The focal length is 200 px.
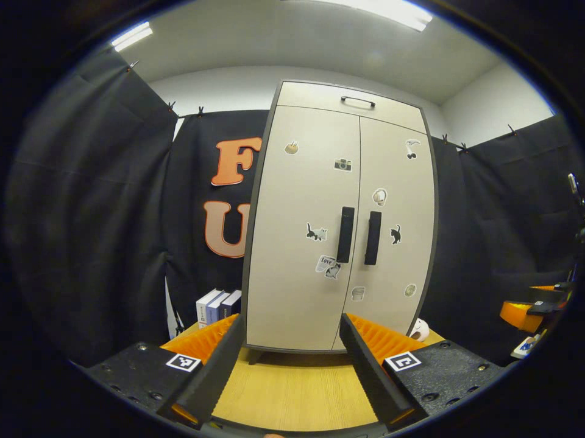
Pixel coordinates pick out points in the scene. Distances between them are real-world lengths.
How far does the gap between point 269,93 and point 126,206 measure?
45.75 inches

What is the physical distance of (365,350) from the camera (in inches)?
3.32

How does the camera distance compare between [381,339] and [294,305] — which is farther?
[294,305]

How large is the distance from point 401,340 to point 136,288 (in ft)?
3.840

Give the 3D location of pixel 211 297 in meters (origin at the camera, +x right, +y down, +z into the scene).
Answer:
(-0.281, 0.305, 0.582)

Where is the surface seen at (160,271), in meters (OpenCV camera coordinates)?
(-0.775, 0.347, 0.918)

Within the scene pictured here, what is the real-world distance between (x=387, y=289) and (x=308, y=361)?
0.429m

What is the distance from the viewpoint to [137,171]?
2.362 feet

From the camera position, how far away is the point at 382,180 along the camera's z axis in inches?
19.62

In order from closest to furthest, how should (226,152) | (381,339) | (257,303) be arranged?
1. (381,339)
2. (257,303)
3. (226,152)

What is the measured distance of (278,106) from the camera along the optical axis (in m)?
0.503

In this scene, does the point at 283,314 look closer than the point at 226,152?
Yes

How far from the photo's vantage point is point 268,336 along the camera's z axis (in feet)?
1.557

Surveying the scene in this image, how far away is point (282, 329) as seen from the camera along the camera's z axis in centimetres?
47.6

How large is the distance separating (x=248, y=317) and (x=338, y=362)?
419 millimetres

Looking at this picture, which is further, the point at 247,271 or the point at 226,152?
the point at 226,152

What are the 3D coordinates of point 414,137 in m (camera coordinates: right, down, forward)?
(0.408, -0.312, 0.507)

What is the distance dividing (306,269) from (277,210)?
18.8cm

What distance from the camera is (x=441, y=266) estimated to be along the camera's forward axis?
2.866 feet

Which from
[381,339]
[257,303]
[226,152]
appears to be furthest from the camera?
[226,152]

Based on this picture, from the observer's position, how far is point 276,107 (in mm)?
503

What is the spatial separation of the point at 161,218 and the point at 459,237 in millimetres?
1768

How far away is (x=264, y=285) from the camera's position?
47.8 cm
